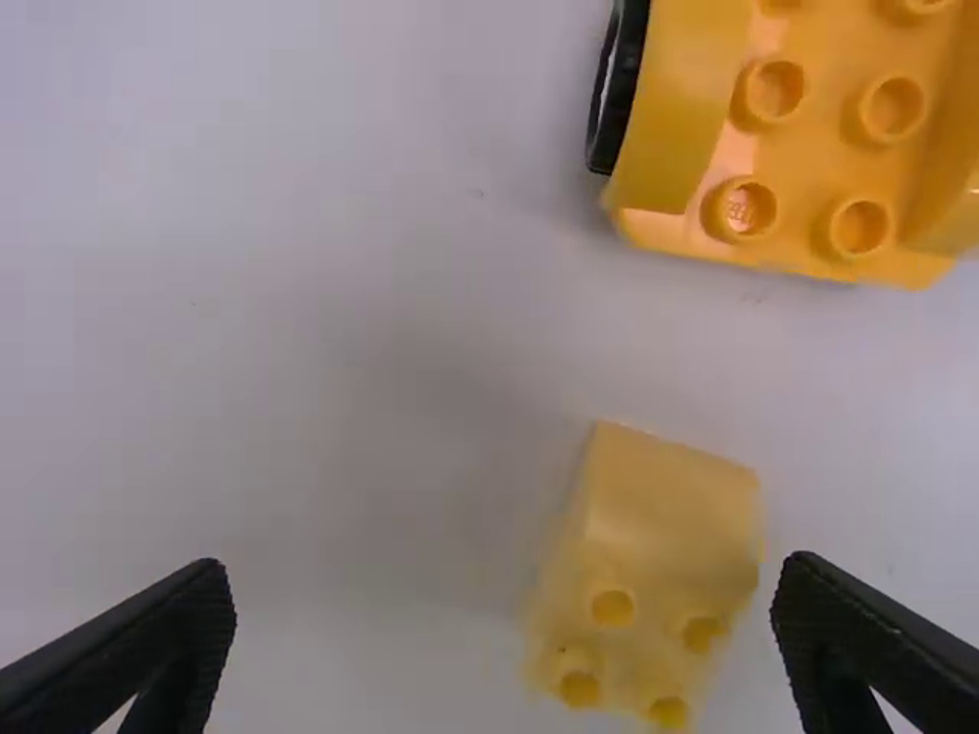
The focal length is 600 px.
> If the gripper were to line up with the loose yellow block near (653, 535), would it shift left or right?
Right, no doubt.
